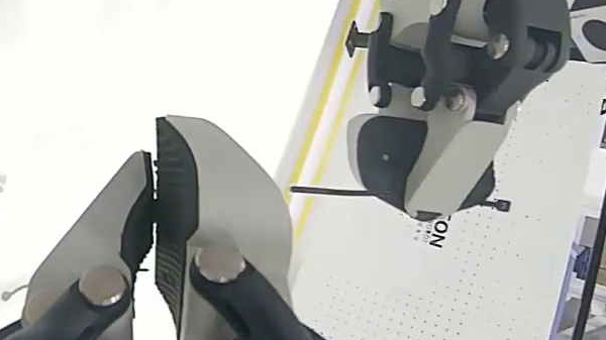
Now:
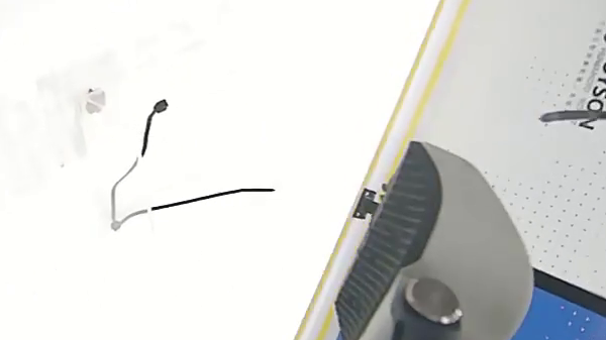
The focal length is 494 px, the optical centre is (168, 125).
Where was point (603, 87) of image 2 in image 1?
hidden
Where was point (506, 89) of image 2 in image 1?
[369, 205]
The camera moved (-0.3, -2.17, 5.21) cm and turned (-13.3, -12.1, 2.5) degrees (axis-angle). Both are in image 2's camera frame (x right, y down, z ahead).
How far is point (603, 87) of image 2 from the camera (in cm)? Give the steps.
Same point in image 1: hidden, so can't triangulate
Estimated depth ≈ 137.5 cm
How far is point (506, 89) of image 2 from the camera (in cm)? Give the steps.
Same point in image 1: (369, 205)
Lens distortion: too large to triangulate
Estimated depth ≈ 153.2 cm
